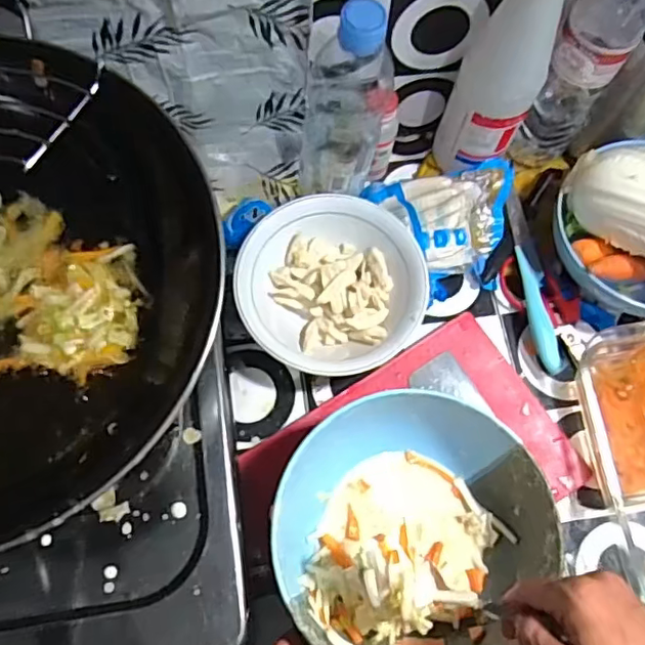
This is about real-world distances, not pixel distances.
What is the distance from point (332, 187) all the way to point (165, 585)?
0.35 metres

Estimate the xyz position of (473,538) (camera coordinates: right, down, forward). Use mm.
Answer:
(122, 174, 484)

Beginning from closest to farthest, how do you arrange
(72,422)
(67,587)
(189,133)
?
(72,422), (67,587), (189,133)

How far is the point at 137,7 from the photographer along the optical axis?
0.44 m

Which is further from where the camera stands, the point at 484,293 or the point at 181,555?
the point at 484,293

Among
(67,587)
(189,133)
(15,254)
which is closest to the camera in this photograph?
(15,254)

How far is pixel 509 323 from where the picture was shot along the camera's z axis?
57.6cm

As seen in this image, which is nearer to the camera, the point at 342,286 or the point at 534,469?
the point at 534,469

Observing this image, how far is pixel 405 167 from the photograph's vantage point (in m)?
0.63

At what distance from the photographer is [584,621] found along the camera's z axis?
333mm

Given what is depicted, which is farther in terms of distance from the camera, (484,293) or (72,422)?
(484,293)

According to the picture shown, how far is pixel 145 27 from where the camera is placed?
0.46 metres

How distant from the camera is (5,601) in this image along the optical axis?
47.1cm

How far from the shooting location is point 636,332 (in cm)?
55.6

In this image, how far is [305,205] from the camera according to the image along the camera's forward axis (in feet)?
1.84

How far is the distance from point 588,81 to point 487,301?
20.9 cm

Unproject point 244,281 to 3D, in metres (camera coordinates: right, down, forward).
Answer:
(-0.070, -0.037, 0.533)

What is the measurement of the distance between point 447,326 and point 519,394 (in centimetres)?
8.9

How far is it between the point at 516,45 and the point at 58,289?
39.1 centimetres

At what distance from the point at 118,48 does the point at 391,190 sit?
0.855 ft

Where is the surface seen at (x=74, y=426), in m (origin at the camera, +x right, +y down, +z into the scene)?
(-0.158, 0.066, 0.381)

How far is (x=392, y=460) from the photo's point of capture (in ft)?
1.67
